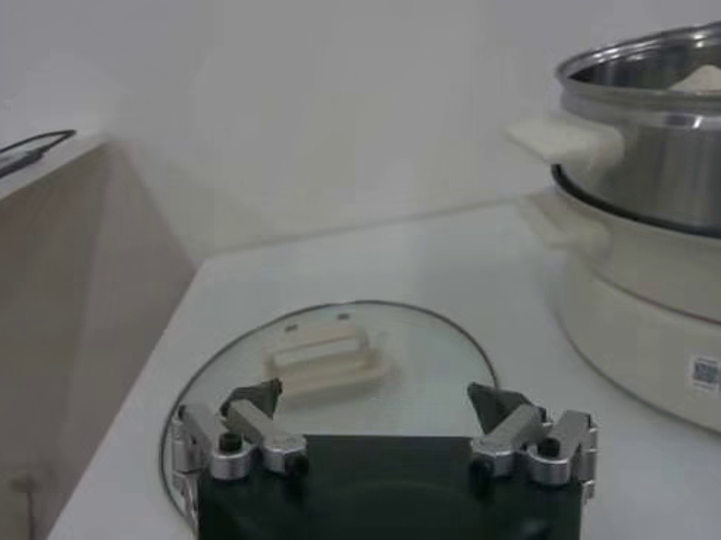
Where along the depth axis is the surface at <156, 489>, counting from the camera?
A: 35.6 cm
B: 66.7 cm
A: 35.6 cm
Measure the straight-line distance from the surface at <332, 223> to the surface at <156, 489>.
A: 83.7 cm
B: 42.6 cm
B: 42.6 cm
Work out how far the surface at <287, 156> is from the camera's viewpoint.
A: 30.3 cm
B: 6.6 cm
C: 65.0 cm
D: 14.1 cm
C: 65.0 cm
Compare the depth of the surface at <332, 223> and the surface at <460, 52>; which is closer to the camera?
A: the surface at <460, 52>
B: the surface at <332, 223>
A: the surface at <460, 52>
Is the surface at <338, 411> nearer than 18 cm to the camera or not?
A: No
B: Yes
A: No
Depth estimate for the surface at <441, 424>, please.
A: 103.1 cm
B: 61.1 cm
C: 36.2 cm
C: 36.2 cm
